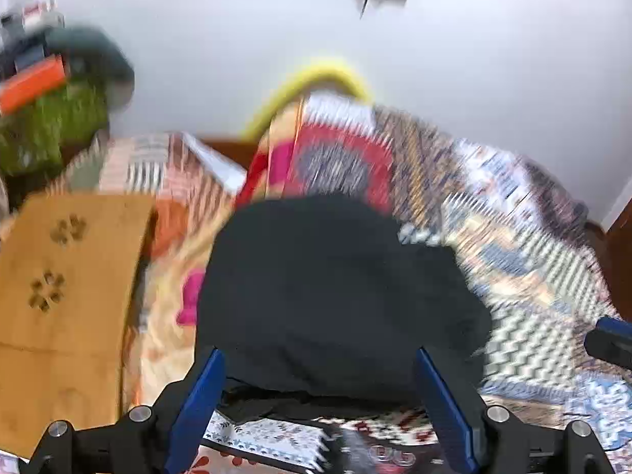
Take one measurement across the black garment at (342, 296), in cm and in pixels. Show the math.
Physical span ≈ 19.9 cm
Edge pixels: (337, 195), (348, 417)
Apparent span = √((348 − 337)² + (417 − 195)²) = 222 px
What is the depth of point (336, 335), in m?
0.21
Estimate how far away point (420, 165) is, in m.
0.50
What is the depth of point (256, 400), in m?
0.23
